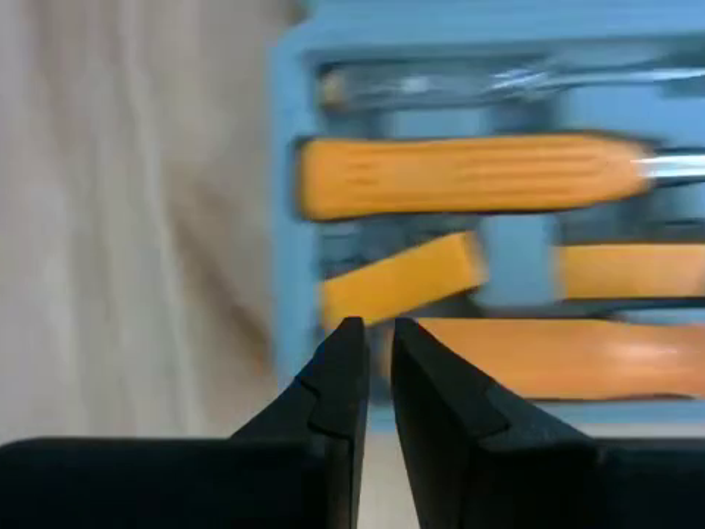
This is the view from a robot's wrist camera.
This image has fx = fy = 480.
**I'd like the distance from the camera to point [605, 213]. (Unit: cm) No need to be exact. Tell me briefly.**
In camera coordinates, point [605, 213] has a depth of 15 cm.

**how far away is point [538, 224] from point [699, 228]
(Unit: cm) No need to be exact. Tell me briefly.**
From point [699, 228] to point [538, 224] it is 5 cm.

**I want to know how far point [413, 166] is from point [103, 332]. (Unit: cm) No need to be exact. Tell me briefly.**
The Euclidean distance from point [413, 166] to point [103, 332] measures 12 cm.

**Tell me how far into the scene point [413, 166] sits, measured from the camera. (Unit: cm) No need to be exact. Tell me briefly.**
Along the camera's viewing axis, point [413, 166] is 14 cm out.

**What's the camera depth reading for point [438, 262]? (Unit: cm) No need to be exact. Tell me briefly.**
The depth of point [438, 262] is 14 cm.

